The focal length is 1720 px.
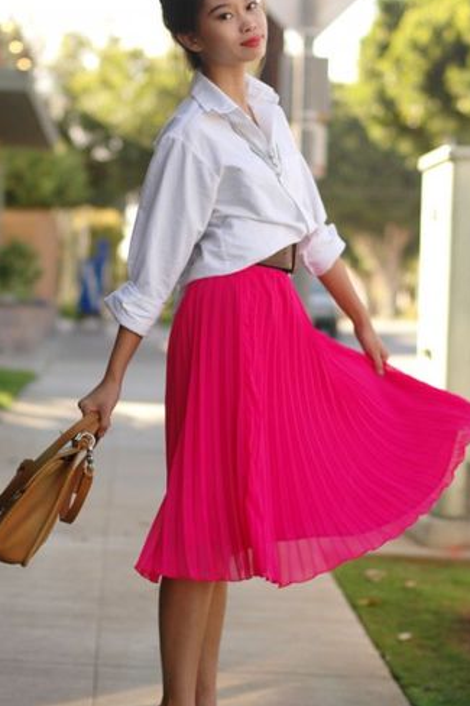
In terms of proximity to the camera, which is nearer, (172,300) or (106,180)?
(172,300)

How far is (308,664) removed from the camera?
18.6 ft

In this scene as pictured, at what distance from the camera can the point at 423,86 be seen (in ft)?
137

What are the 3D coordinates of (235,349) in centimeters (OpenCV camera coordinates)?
(0, -1, 395)

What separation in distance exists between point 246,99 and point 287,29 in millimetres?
6523

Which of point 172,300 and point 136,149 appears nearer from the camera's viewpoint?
point 172,300

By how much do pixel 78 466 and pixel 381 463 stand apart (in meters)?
0.76

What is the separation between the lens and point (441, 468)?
4079 millimetres

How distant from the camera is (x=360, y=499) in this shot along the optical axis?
157 inches

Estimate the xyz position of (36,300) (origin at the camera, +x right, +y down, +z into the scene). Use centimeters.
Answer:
(-279, -74, 2423)

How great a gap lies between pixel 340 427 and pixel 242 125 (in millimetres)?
746

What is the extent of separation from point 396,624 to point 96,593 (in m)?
1.19

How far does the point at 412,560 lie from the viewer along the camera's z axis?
25.5 feet

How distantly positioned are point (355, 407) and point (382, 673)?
1762mm

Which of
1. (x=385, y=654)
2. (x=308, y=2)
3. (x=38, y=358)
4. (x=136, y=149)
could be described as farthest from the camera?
(x=136, y=149)

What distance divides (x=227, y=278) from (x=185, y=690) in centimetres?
96

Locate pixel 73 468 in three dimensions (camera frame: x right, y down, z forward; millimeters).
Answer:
(-349, 248, 3708)

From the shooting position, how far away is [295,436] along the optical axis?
157 inches

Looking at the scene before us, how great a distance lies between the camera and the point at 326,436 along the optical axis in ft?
13.2

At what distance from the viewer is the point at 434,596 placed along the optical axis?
7.01 metres

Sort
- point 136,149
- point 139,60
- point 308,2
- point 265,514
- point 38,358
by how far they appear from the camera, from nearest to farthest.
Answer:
1. point 265,514
2. point 308,2
3. point 38,358
4. point 136,149
5. point 139,60

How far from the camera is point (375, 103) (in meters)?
45.6

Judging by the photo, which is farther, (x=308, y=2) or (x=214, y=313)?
(x=308, y=2)
